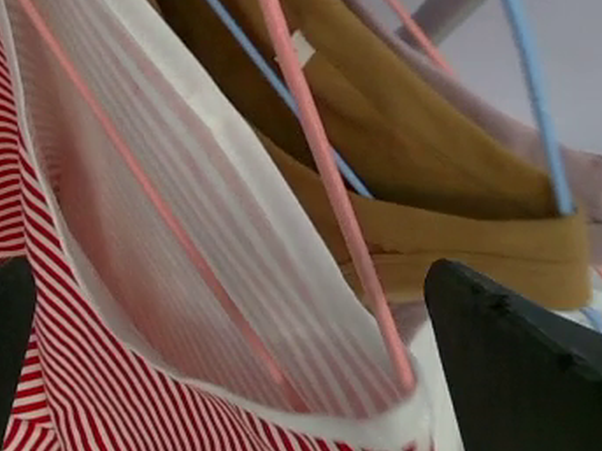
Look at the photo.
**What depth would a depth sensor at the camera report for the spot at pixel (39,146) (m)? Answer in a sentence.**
Measured from the camera, the spot at pixel (39,146) is 0.287 metres away.

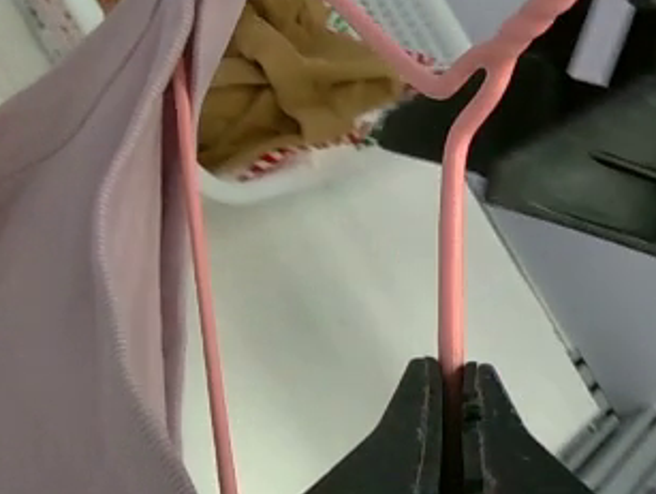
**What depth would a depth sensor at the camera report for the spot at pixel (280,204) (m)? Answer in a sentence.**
Measured from the camera, the spot at pixel (280,204) is 0.663 metres away.

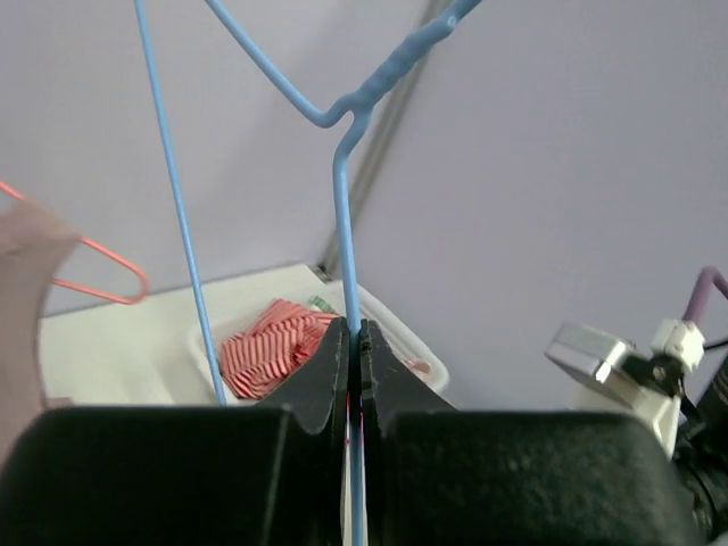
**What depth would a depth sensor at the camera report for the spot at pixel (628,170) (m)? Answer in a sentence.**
Measured from the camera, the spot at pixel (628,170) is 0.628 metres away.

